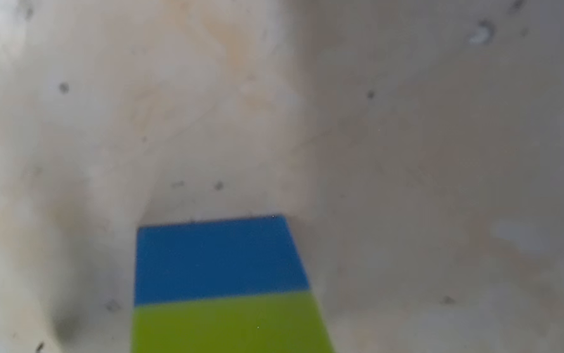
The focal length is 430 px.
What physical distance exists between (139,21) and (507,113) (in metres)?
0.072

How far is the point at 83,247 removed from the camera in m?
0.085

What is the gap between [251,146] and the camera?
0.082 metres

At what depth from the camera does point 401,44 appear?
0.257ft

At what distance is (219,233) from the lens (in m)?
0.087

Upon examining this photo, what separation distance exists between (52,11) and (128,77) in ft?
0.051

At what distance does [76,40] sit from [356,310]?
89mm

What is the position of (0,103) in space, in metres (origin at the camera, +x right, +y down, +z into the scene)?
(-0.048, -0.011, 0.064)

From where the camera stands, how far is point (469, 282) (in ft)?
0.391

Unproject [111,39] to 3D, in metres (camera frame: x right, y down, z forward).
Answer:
(-0.028, -0.021, 0.063)

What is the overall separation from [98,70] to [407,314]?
95 mm

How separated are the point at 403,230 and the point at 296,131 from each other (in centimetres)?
3.7

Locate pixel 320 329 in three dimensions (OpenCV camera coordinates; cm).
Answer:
(0.5, 2.3, 7.6)

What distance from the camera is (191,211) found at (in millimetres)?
87

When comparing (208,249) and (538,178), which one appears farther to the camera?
(538,178)

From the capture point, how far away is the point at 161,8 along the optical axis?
0.063 metres

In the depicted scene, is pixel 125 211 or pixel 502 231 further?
pixel 502 231

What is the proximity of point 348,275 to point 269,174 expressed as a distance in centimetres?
3.5

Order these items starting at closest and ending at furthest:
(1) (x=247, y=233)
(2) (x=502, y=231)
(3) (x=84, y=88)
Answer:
(3) (x=84, y=88)
(1) (x=247, y=233)
(2) (x=502, y=231)

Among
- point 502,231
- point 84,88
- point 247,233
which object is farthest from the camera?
point 502,231

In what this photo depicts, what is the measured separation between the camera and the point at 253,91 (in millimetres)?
75

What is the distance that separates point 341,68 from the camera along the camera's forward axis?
0.078 m
